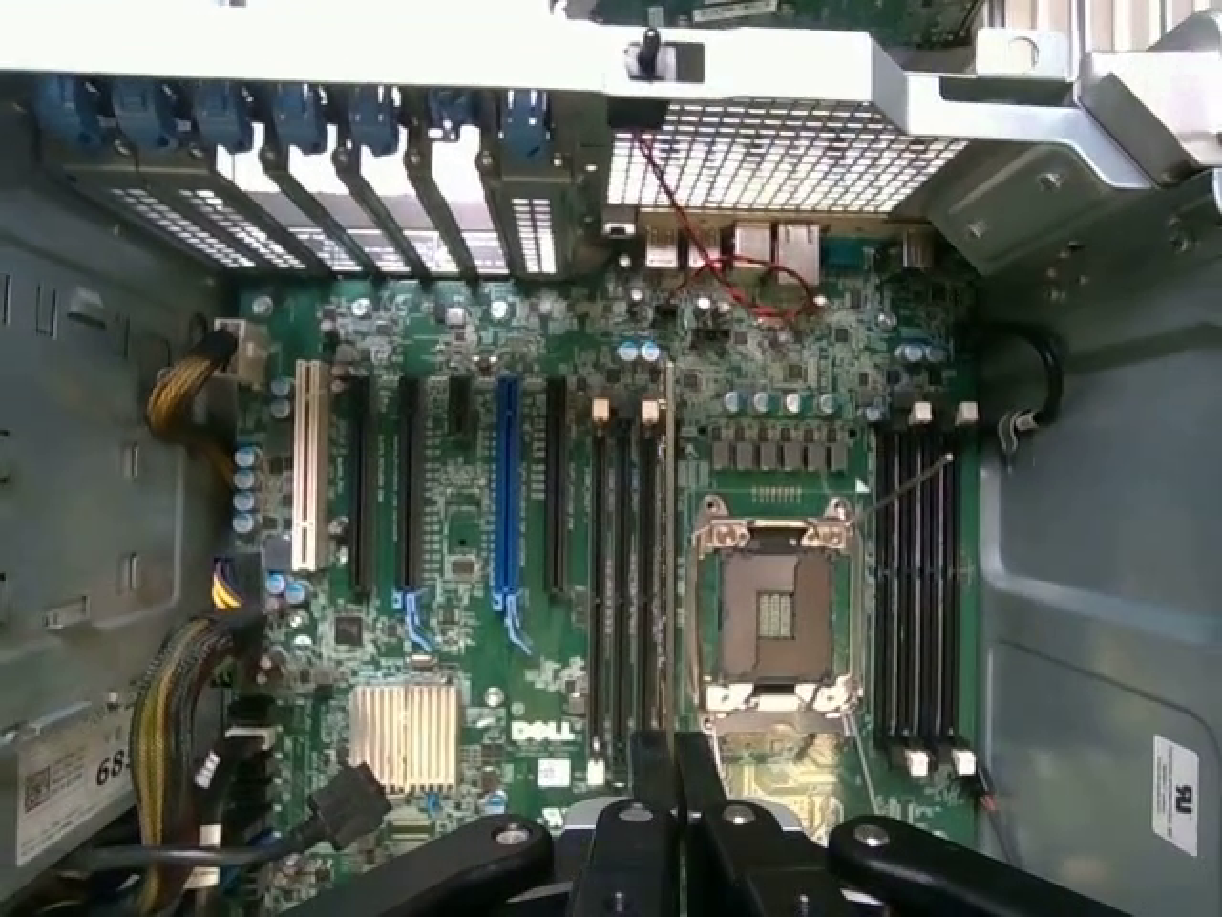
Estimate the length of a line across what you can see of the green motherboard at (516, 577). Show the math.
True size: about 30.5 cm
Edges: (266, 598), (974, 540)
Size in pixels = sqrt((974 - 266)^2 + (598 - 540)^2) = 710 px
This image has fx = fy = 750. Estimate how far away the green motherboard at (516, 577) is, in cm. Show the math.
Distance from the camera = focal length * true size / size in pixels = 750 * 30.5 / 710 = 32.2 cm
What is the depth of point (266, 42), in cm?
17.0
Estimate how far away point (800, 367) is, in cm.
33.0
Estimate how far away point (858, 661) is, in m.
0.328
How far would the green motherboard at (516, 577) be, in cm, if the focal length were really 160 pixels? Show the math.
Distance from the camera = focal length * true size / size in pixels = 160 * 30.5 / 710 = 6.9 cm
